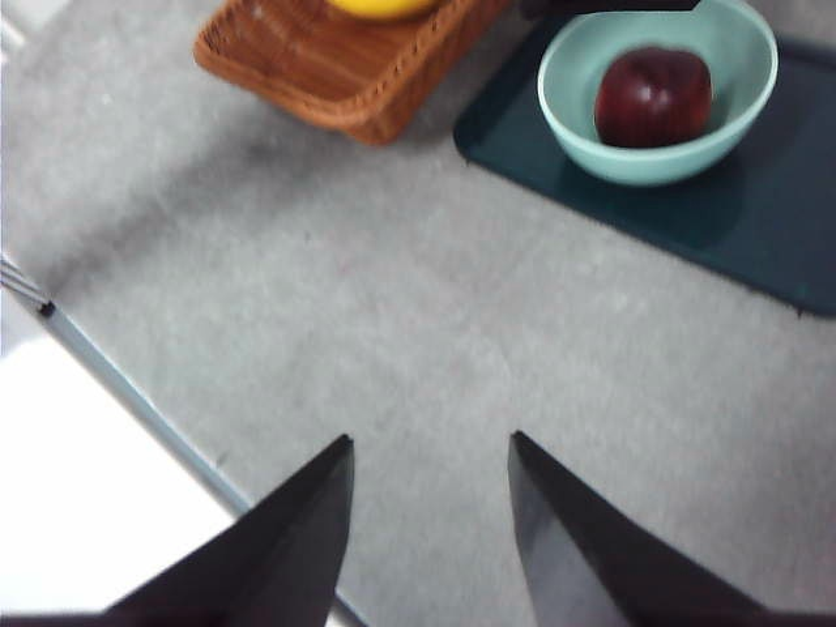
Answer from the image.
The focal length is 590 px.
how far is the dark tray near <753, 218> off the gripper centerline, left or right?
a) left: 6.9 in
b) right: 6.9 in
b) right: 6.9 in
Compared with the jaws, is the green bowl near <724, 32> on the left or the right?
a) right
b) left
a) right
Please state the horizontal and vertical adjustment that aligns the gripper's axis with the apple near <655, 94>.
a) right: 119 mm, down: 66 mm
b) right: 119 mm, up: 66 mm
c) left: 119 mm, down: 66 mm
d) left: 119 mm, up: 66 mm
b) right: 119 mm, up: 66 mm
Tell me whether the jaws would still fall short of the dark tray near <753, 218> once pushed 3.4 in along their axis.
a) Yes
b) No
a) Yes
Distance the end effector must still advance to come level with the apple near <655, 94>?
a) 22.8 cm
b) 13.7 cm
a) 22.8 cm
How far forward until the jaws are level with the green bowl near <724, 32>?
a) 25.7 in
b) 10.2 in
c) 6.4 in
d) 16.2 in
b) 10.2 in
